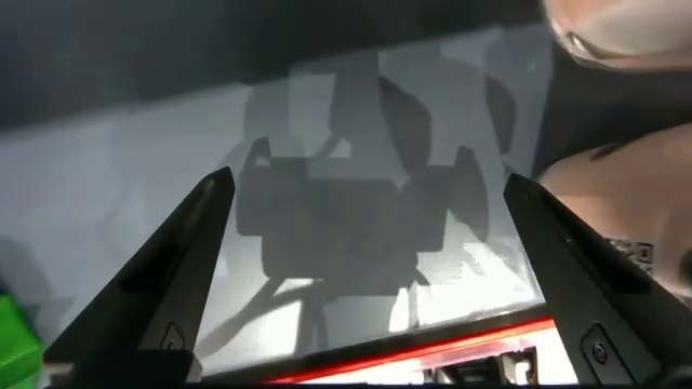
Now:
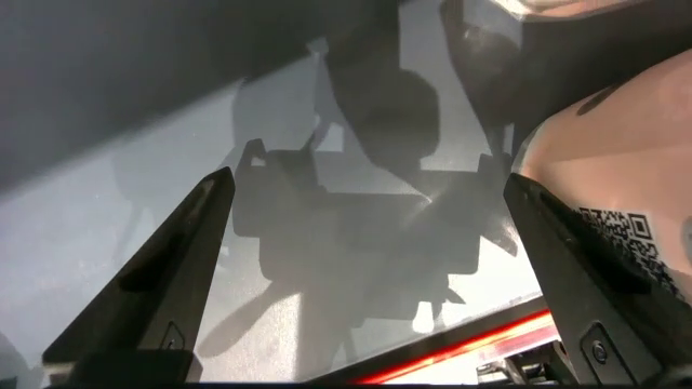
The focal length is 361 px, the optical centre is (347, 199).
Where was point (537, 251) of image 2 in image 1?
on the gripper
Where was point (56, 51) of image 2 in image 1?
out of view
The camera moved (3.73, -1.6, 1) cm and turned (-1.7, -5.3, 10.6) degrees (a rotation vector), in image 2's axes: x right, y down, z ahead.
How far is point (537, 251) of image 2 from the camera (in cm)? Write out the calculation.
In image 1: it moves with the camera, so can't triangulate
Depth ≈ 10.7 cm
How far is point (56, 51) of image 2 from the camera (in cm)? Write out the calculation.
In image 1: out of view, so can't triangulate
Depth ≈ 17.0 cm
